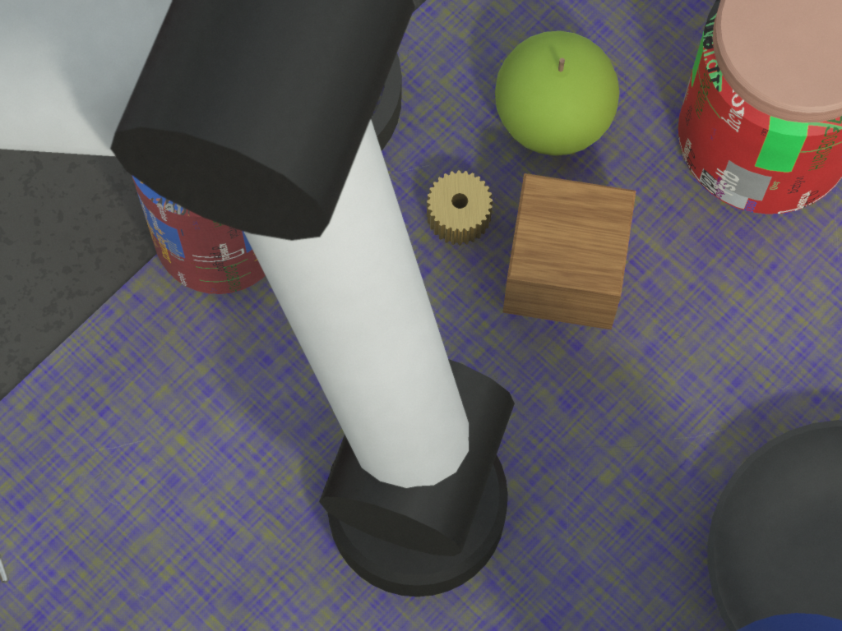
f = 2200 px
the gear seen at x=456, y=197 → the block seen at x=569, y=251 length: 7.7 cm
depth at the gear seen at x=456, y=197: 106.7 cm
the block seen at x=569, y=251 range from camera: 101.7 cm
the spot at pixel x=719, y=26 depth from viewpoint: 97.7 cm
